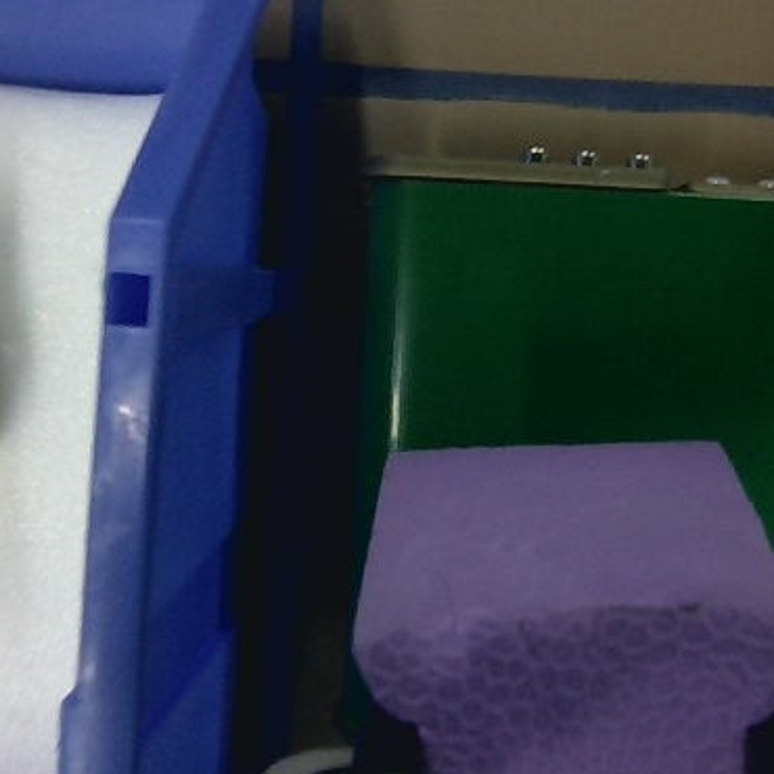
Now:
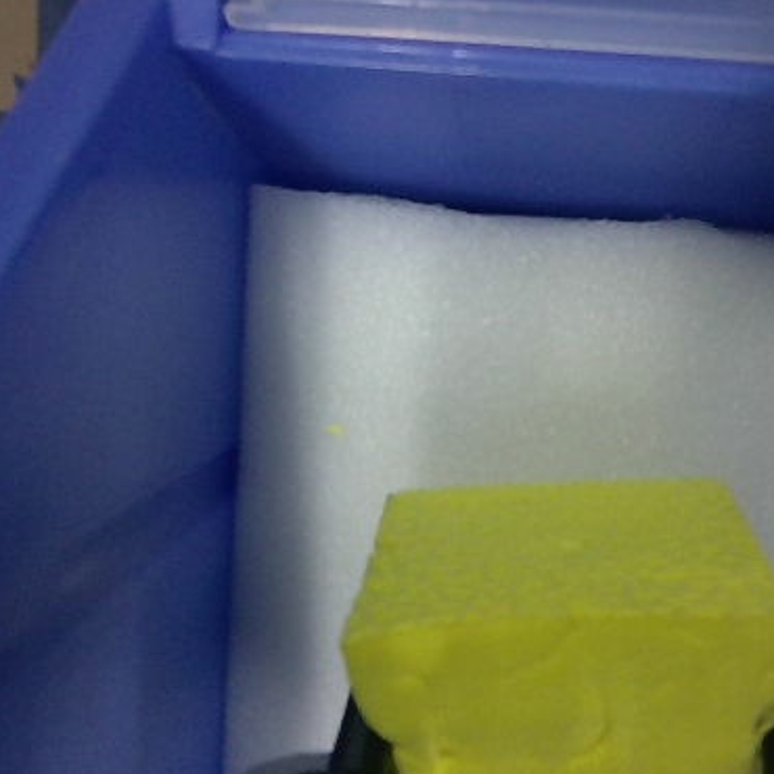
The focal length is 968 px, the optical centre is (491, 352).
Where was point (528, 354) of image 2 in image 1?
out of view
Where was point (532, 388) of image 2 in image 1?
out of view
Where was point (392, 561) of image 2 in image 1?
out of view
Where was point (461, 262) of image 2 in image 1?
out of view
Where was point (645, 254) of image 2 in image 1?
out of view
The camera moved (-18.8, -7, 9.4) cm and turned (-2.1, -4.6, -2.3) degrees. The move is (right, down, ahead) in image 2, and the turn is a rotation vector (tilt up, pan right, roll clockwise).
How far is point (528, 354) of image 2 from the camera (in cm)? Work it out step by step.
Same point in image 1: out of view, so can't triangulate
Depth by eye ≈ 18.8 cm
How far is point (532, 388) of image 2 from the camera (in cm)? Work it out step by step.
Same point in image 1: out of view, so can't triangulate
Depth by eye ≈ 18.9 cm
